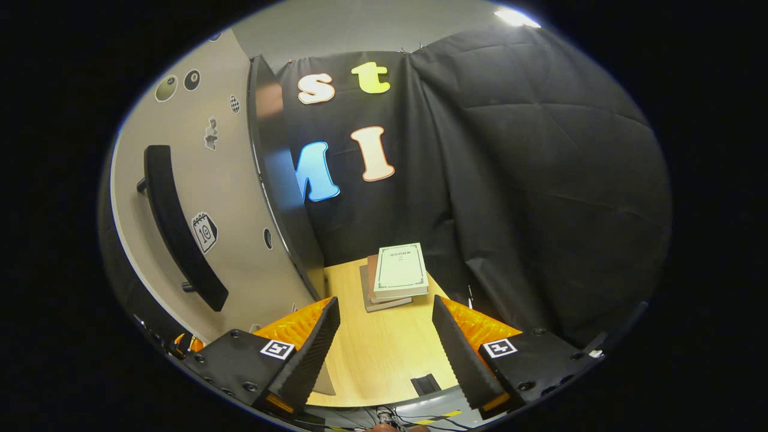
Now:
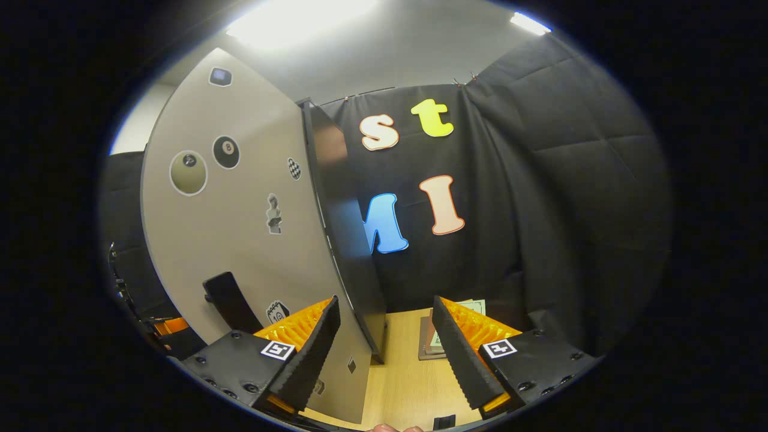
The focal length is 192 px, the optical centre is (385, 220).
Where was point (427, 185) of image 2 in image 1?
[358, 135]
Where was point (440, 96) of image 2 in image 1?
[383, 61]
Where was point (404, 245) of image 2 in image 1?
[335, 191]
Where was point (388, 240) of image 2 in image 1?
[319, 188]
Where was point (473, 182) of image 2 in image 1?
[404, 134]
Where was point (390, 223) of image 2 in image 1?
[321, 171]
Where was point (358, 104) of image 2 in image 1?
[301, 65]
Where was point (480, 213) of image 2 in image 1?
[411, 162]
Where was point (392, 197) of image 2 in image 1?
[324, 145]
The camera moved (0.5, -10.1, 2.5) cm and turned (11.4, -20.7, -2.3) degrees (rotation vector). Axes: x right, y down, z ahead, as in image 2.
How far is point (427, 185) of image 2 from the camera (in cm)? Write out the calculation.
In image 1: (358, 135)
Lens distortion: too large to triangulate
Depth: about 90.3 cm
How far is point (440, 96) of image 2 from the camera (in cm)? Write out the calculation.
In image 1: (383, 61)
Lens distortion: too large to triangulate
Depth: about 87.4 cm
